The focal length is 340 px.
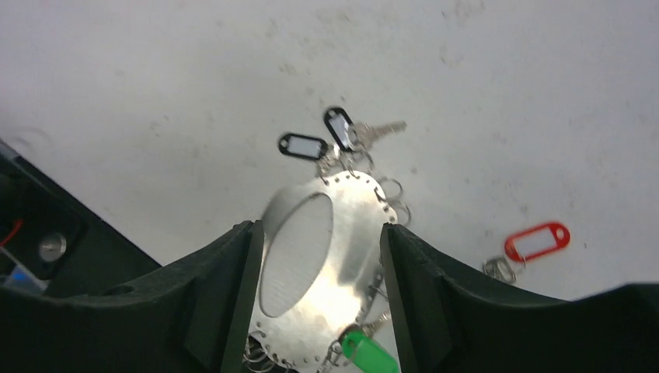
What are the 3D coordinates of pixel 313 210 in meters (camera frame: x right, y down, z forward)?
(-0.012, 0.022, 0.299)

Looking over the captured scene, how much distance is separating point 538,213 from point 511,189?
2.7 centimetres

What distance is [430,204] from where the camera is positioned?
28.1cm

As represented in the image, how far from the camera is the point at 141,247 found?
326 mm

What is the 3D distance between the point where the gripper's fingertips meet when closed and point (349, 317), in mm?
155

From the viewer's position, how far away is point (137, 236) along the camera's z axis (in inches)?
12.95

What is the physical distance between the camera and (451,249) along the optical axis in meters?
0.271

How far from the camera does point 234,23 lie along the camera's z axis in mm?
357

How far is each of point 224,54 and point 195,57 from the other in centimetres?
3.4

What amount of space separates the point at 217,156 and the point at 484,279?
0.291 meters

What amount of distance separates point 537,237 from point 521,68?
144 mm

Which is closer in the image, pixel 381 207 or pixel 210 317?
pixel 210 317

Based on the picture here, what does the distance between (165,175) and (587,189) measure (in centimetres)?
37.2

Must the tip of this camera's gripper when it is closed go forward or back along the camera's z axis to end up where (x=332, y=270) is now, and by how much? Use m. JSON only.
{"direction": "forward", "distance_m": 0.136}

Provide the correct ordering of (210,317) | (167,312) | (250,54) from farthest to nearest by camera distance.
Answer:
1. (250,54)
2. (210,317)
3. (167,312)

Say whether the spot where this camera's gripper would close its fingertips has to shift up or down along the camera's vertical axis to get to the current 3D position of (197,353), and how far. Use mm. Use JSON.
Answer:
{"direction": "down", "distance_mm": 21}

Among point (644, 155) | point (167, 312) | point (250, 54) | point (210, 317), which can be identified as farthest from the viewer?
point (250, 54)

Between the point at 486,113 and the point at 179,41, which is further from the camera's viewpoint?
the point at 179,41

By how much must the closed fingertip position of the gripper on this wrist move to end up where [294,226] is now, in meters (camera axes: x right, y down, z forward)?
(-0.026, 0.018, 0.151)

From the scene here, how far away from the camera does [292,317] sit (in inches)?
11.16

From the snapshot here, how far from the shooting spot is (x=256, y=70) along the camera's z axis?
13.38 inches

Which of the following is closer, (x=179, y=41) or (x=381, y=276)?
(x=381, y=276)

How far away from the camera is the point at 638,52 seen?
0.273 meters

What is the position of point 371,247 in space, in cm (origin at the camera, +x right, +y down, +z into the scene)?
(3.7, 5.1, 28.2)

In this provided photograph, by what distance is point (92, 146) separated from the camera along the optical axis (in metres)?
0.362

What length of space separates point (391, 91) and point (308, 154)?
0.312ft

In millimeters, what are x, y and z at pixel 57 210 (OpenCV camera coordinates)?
(-281, 26, 346)
